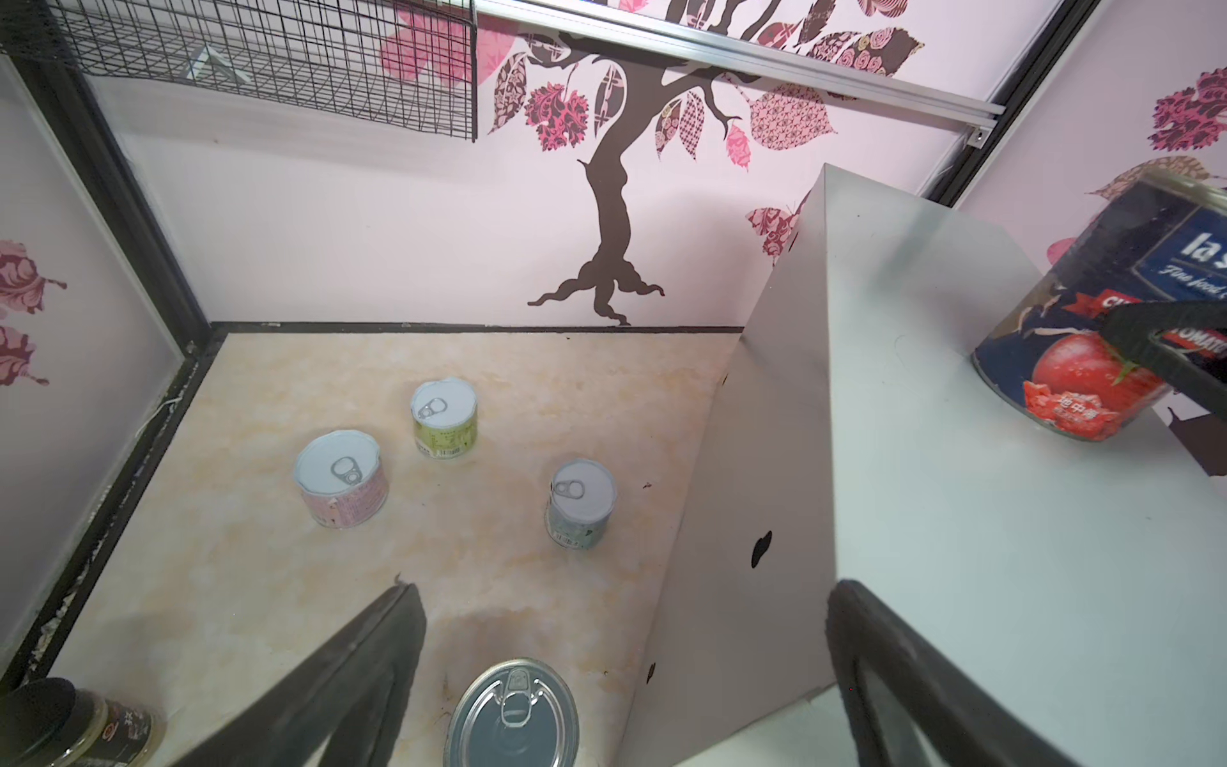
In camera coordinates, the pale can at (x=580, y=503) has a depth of 18.2 inches.
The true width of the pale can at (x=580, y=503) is 2.7 inches.
